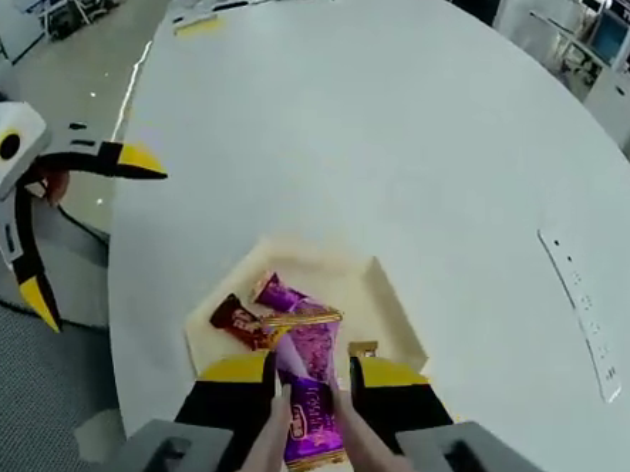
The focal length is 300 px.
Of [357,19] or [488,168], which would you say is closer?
[488,168]

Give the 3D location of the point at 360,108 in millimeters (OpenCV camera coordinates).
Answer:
(75, -210, 461)

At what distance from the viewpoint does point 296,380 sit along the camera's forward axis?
117 mm

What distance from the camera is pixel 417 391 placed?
0.258 ft

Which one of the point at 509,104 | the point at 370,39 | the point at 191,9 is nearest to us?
the point at 509,104

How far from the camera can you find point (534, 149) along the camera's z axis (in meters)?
0.441

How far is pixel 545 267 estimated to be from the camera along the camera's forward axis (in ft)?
1.060

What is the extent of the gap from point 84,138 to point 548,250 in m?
0.573

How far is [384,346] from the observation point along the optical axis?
10.77 inches

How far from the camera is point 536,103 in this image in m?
0.534

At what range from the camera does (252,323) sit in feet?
0.890

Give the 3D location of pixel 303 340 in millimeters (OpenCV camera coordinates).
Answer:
(-5, 46, 128)

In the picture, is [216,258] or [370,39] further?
[370,39]

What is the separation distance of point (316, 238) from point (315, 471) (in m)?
0.251

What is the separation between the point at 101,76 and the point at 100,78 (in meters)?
0.058

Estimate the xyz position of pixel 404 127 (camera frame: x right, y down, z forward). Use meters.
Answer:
(0.143, -0.173, 0.441)

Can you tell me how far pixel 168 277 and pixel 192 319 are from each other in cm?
7.8

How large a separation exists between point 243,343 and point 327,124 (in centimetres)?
33.2

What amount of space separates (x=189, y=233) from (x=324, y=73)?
0.396 metres

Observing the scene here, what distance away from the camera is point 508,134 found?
0.456m

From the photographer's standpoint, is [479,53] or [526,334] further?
[479,53]

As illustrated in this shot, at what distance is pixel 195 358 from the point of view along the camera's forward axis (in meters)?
0.261

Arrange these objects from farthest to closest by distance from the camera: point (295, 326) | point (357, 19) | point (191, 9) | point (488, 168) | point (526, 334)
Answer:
point (191, 9) > point (357, 19) > point (488, 168) > point (526, 334) > point (295, 326)
